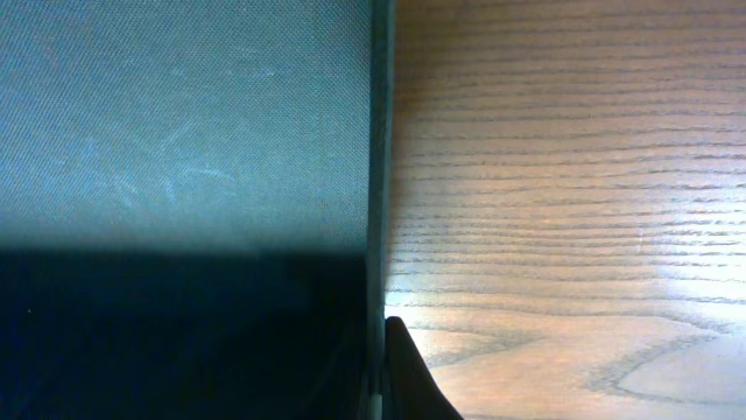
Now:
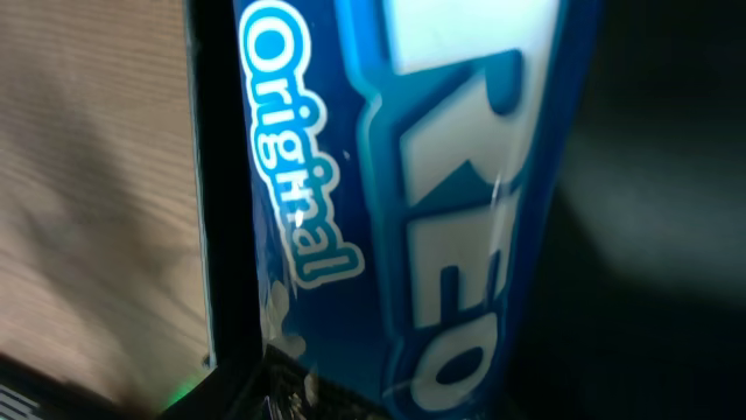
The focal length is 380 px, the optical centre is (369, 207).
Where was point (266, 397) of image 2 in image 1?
on the gripper
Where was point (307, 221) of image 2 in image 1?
out of view
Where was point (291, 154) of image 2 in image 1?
out of view
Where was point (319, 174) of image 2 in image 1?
out of view
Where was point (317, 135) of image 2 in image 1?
out of view
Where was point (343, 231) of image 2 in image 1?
out of view
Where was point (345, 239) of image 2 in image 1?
out of view
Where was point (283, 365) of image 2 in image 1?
on the gripper
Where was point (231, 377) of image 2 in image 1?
on the gripper
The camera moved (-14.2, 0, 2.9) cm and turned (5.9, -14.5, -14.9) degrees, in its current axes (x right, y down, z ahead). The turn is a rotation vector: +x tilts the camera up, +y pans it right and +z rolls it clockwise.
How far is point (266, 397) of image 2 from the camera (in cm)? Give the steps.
In image 1: it moves with the camera, so can't triangulate
Depth by eye ≈ 7.3 cm
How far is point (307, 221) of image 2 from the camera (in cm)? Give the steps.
In image 1: out of view, so can't triangulate
Depth by eye ≈ 5.7 cm
